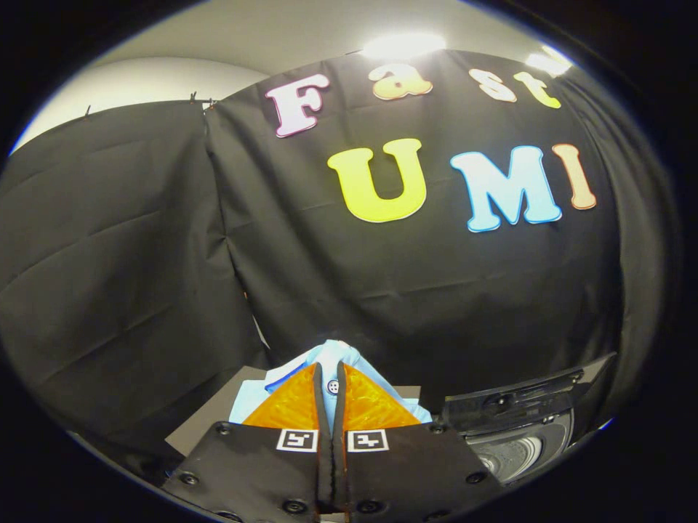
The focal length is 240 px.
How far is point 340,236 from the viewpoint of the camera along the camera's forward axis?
834 mm

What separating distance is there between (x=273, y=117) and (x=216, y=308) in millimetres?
888

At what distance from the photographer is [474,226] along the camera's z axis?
0.702m

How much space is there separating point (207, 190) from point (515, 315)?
1.298 meters

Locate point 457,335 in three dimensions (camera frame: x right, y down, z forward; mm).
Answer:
(417, 318, 799)

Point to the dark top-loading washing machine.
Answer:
[518,436]

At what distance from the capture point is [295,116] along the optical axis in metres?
0.752

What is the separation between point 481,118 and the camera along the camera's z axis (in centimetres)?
58.2

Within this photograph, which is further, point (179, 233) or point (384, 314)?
point (384, 314)

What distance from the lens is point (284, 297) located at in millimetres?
889

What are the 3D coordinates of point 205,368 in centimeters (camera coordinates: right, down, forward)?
(-51.4, 44.0, 66.1)

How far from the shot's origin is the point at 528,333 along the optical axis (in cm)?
71.3

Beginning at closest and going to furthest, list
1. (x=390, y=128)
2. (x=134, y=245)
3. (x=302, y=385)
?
(x=302, y=385)
(x=134, y=245)
(x=390, y=128)

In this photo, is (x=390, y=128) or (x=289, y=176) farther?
(x=289, y=176)

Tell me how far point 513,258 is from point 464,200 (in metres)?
0.285

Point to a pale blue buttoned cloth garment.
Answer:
(329,356)

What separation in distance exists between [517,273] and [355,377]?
0.820m

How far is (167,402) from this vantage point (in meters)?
0.484

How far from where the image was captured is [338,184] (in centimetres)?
80.0
